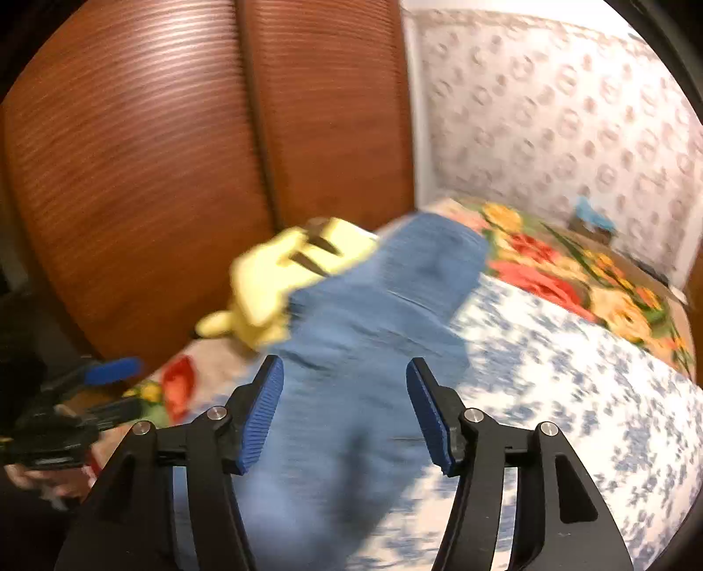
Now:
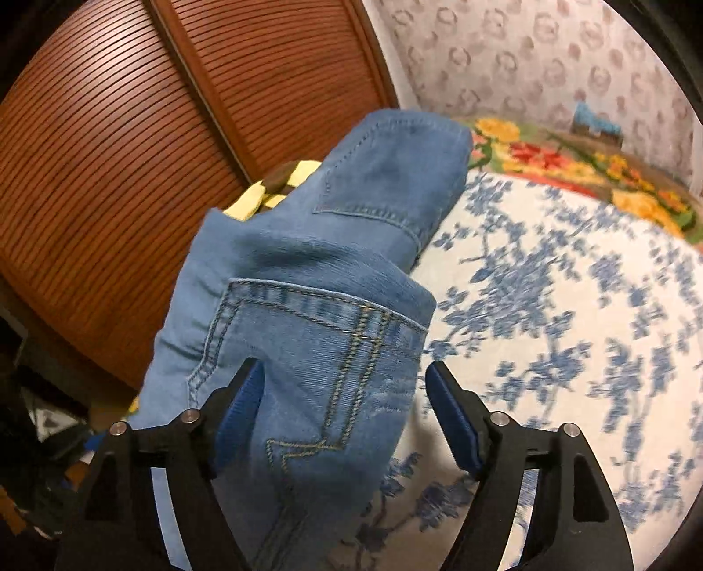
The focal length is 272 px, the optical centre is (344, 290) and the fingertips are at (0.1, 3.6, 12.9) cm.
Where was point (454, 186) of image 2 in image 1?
[471, 287]
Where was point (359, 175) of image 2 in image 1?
[410, 267]
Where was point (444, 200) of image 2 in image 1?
[462, 296]
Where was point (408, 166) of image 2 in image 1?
[447, 270]
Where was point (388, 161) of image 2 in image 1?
[433, 263]
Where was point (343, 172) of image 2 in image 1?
[398, 259]
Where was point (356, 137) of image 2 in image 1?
[408, 231]
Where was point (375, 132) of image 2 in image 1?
[423, 232]
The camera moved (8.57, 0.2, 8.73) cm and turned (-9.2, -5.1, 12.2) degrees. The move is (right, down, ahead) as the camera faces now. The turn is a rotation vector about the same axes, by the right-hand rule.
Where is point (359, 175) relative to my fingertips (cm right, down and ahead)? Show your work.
Match in image 1: (410, 267)
Lens distortion: small
Corrected for the turn = (410, 267) rotated by (9.2, 5.1, -12.2) degrees = (427, 204)
Parallax in x = 427 - 359 = 68 px
Pixels from centre = 427 - 344 = 83 px
Depth = (focal length * move right - pixels from centre * move ahead) / parallax = (272 * 8.57 - 83 * 8.73) / 68 = (2331.04 - 724.59) / 68 = 1606.45 / 68 = 23.6 cm
Right of the camera ≈ 1.4 cm
Down from the camera ≈ -10.6 cm
Offset = (right, down, depth) - fingertips = (1.4, -10.6, 23.6) - (0.1, 3.6, 12.9) = (1.3, -14.2, 10.7) cm
Between the fingers? no
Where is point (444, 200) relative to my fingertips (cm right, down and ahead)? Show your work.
Match in image 1: (462, 296)
Lens distortion: too large to triangulate
Depth by eye ≈ 20.4 cm
Right of the camera ≈ 8.3 cm
Down from the camera ≈ -7.4 cm
Offset = (right, down, depth) - fingertips = (8.3, -7.4, 20.4) - (0.1, 3.6, 12.9) = (8.2, -11.0, 7.5) cm
Between the fingers? no
